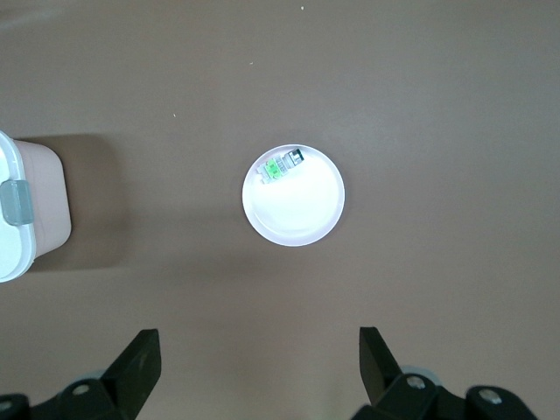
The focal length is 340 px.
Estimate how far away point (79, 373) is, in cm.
68.9
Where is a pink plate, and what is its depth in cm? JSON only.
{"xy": [297, 214], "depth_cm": 63.1}
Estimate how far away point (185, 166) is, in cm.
62.8
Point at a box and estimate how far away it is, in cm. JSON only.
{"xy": [35, 211], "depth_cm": 53.0}
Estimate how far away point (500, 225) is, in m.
0.625
